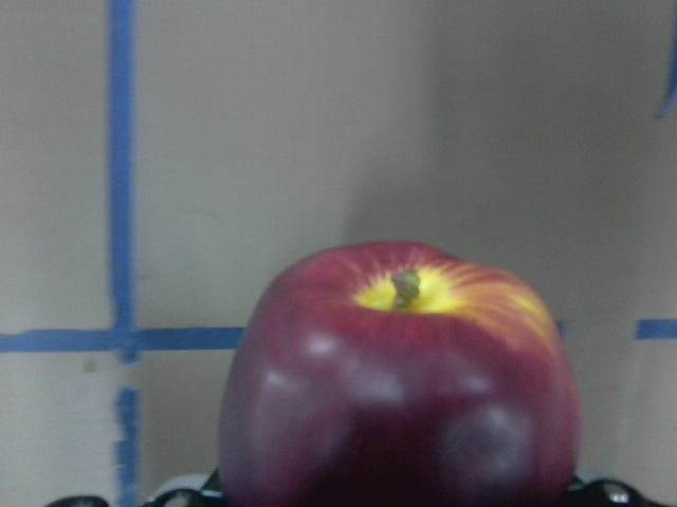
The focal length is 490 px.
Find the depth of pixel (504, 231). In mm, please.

Roughly 209 millimetres.

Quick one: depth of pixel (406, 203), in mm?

Roughly 204 millimetres.

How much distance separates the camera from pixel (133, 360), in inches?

Roughly 7.8 inches.

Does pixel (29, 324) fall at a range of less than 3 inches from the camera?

No.

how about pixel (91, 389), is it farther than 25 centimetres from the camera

No.

